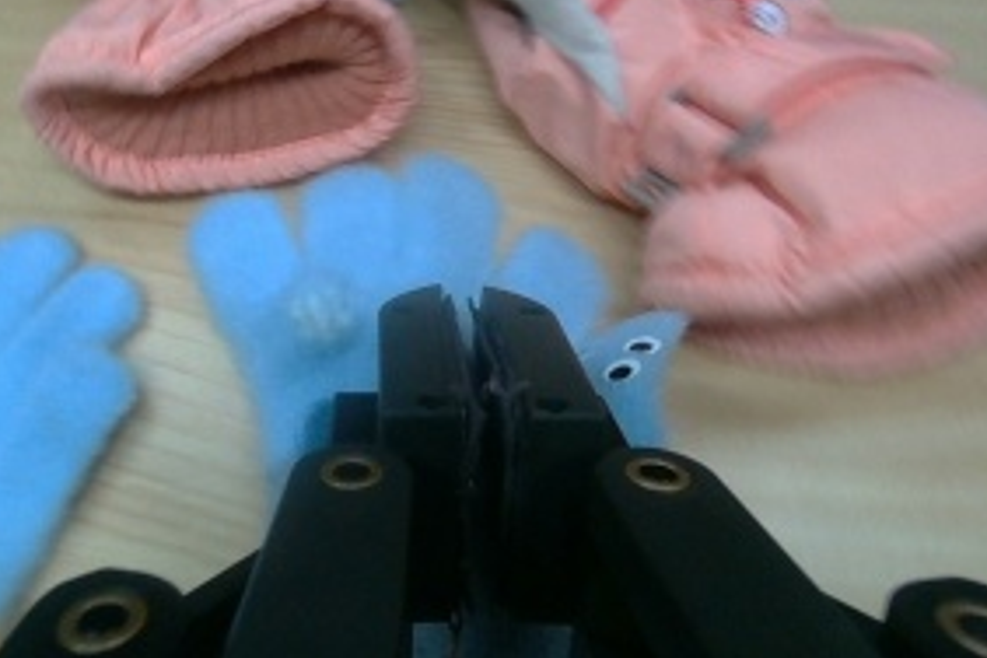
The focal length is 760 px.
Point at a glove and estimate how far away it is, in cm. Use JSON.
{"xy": [222, 78], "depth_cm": 19.0}
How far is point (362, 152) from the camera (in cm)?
20.5
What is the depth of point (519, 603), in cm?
7.8
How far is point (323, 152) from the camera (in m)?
0.20
